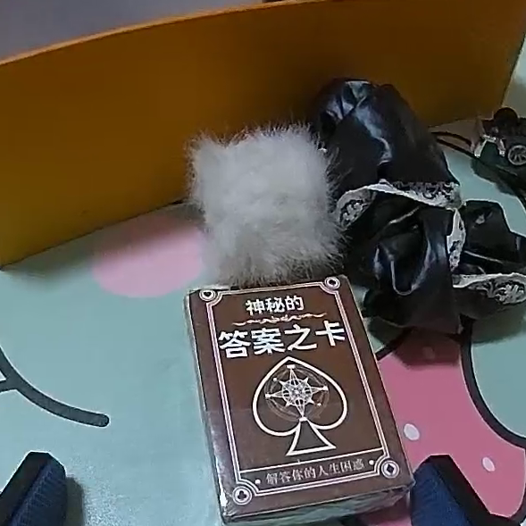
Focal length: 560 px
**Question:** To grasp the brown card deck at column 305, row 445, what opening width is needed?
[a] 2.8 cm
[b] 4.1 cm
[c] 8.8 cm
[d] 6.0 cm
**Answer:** [b]

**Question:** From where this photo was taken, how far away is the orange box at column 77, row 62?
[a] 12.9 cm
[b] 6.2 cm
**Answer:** [a]

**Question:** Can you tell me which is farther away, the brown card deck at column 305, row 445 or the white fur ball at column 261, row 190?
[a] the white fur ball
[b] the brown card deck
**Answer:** [a]

